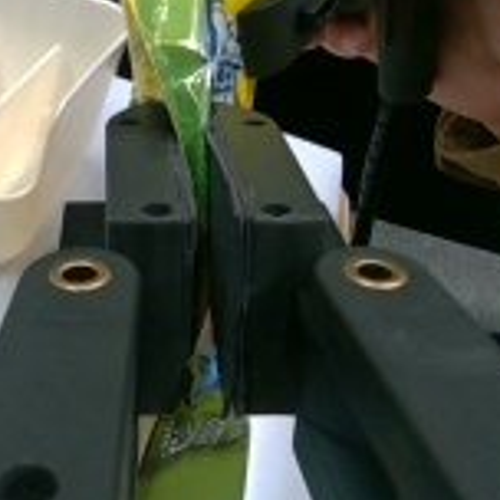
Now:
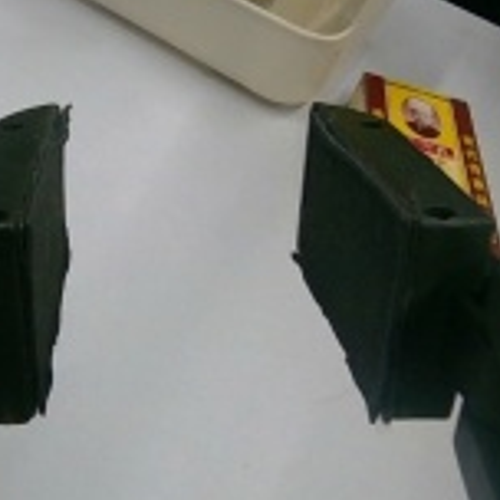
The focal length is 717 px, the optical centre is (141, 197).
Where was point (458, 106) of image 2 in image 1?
hidden
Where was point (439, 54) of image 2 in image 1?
hidden
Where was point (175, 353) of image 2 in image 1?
out of view
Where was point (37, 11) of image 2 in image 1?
out of view
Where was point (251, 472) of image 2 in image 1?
out of view
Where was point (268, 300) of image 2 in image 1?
out of view
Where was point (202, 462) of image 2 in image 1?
out of view
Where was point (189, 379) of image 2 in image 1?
out of view
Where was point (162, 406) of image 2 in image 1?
out of view
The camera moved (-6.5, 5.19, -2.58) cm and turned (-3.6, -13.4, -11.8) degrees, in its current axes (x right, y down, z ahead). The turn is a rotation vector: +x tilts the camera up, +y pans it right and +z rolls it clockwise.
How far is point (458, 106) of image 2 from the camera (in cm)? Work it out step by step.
Same point in image 1: hidden, so can't triangulate
Estimated depth ≈ 37.7 cm
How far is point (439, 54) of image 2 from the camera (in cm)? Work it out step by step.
Same point in image 1: hidden, so can't triangulate
Estimated depth ≈ 46.3 cm
